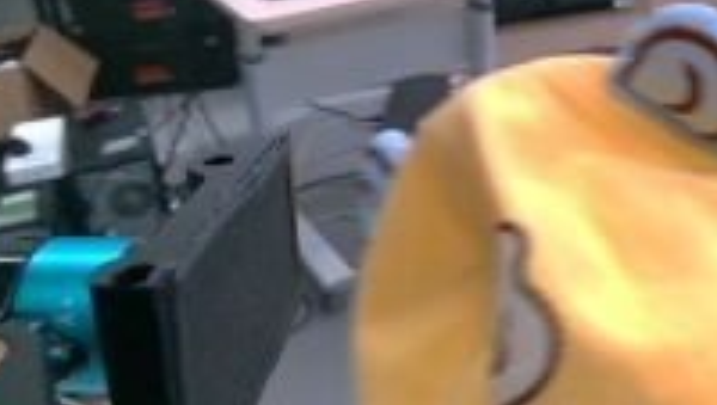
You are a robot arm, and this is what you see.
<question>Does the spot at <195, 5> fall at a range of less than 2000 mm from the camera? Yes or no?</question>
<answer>no</answer>
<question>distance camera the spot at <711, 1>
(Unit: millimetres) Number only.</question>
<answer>2735</answer>
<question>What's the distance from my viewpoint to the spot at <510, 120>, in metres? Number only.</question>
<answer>0.195</answer>
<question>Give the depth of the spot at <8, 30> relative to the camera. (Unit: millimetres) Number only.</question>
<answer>2598</answer>
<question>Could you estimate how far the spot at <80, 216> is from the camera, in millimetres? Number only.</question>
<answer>1530</answer>
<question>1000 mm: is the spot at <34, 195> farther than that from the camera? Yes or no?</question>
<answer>yes</answer>
